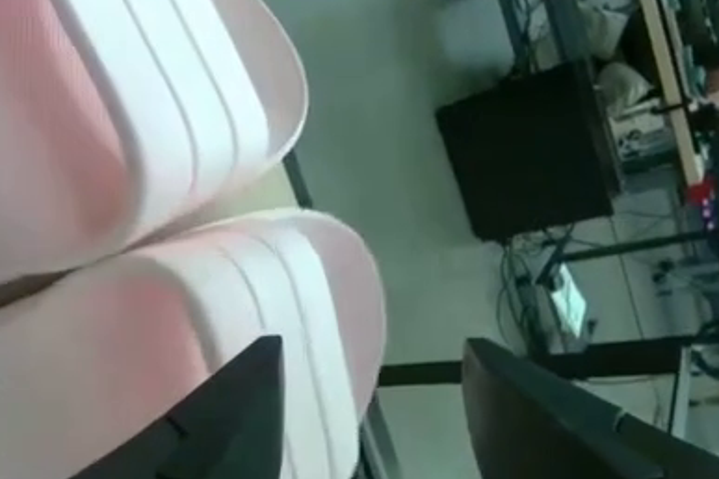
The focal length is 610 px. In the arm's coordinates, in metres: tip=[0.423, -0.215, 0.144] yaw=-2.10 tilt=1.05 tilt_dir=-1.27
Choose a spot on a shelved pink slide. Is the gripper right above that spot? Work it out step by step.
Shelved pink slide: at (23, 86)
Where the gripper would land: (93, 398)
Gap right in the picture ~ -0.040 m
Gap up in the picture ~ 0.075 m
Picture right, in the arm's axes = (cos(yaw), sin(yaw)) = (cos(-2.10), sin(-2.10)) = (-0.505, -0.863)
Picture up, in the arm's axes = (-sin(yaw), cos(yaw)) = (0.863, -0.505)
Move = gap right * picture right + gap up * picture up = -0.040 * (-0.505, -0.863) + 0.075 * (0.863, -0.505) = (0.085, -0.003) m
Goal = tip + move = (0.423, -0.215) + (0.085, -0.003) = (0.508, -0.218) m
Length of the move = sqrt(0.085**2 + (-0.003)**2) = 0.085 m
Lined up (within 0.02 m)? 0.085 >= 0.02, so no
